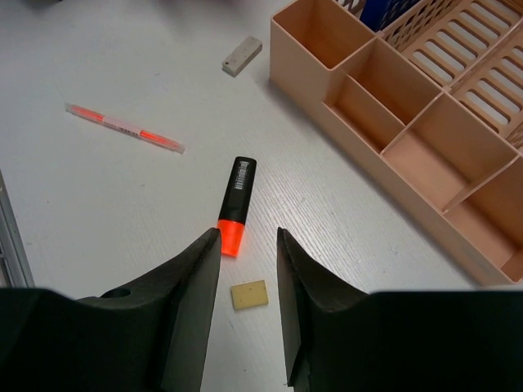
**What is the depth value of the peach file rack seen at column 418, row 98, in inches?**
The depth is 11.9 in.

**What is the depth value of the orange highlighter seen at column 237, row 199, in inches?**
The depth is 12.8 in.

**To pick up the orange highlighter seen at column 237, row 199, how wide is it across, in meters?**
0.026 m

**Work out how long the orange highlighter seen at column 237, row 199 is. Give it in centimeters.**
About 10.2 cm.

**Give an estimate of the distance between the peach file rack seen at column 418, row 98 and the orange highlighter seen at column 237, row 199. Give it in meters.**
Roughly 0.200 m.

